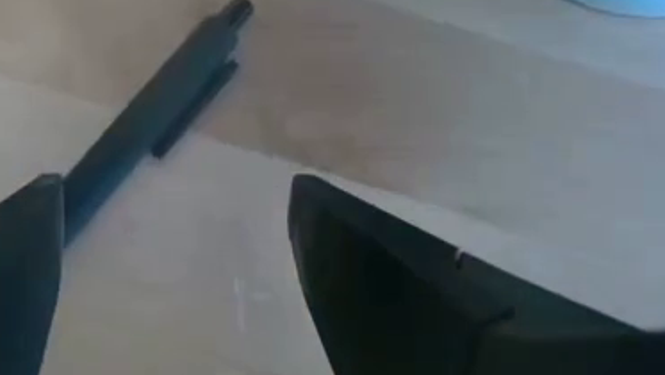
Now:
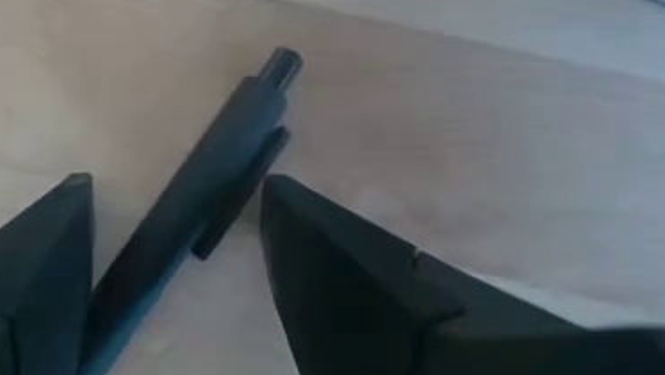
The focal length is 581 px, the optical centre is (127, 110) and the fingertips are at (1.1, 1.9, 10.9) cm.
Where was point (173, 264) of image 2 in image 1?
[133, 160]
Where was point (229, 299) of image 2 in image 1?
[180, 190]
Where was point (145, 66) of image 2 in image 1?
[124, 3]
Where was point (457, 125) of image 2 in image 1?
[374, 71]
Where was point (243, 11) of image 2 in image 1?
out of view
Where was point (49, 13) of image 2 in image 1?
out of view
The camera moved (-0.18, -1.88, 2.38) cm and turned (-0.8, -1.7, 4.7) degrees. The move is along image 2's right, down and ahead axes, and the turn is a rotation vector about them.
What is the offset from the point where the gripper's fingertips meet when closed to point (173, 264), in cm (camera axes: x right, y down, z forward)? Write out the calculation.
Same point in image 1: (133, 160)
Lens distortion: small
Without the rotation = (133, 160) rotated by (0.8, 1.7, -4.7) degrees = (154, 151)
Parallax in y = 151 − 264 = -113 px
Pixels from centre = 151 − 110 = 41 px
Depth = (focal length × move down − pixels from centre × move ahead) / parallax = (581 × (-1.88) − 41 × 2.38) / (-113) = (-1092.28 − 97.58) / (-113) = -1189.86 / (-113) = 10.5 cm
Right of the camera = (x − centre x) × depth / focal length = (173 − 127) × 10.5 / 581 = 0.8 cm
Down from the camera = (y − centre y) × depth / focal length = (264 − 110) × 10.5 / 581 = 2.8 cm
From the fingertips = (right, down, depth) − fingertips = (0.8, 2.8, 10.5) − (1.1, 1.9, 10.9) = (-0.3, 0.9, -0.4) cm
Between the fingers? yes
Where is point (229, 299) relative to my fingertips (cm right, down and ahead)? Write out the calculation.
Same point in image 1: (180, 190)
Lens distortion: small
Without the rotation = (180, 190) rotated by (0.8, 1.7, -4.7) degrees = (203, 177)
Parallax in y = 177 − 299 = -122 px
Pixels from centre = 177 − 110 = 67 px
Depth = (focal length × move down − pixels from centre × move ahead) / parallax = (581 × (-1.88) − 67 × 2.38) / (-122) = (-1092.28 − 159.46) / (-122) = -1251.74 / (-122) = 10.3 cm
Right of the camera = (x − centre x) × depth / focal length = (229 − 127) × 10.3 / 581 = 1.8 cm
Down from the camera = (y − centre y) × depth / focal length = (299 − 110) × 10.3 / 581 = 3.4 cm
From the fingertips = (right, down, depth) − fingertips = (1.8, 3.4, 10.3) − (1.1, 1.9, 10.9) = (0.7, 1.5, -0.6) cm
Between the fingers? maybe
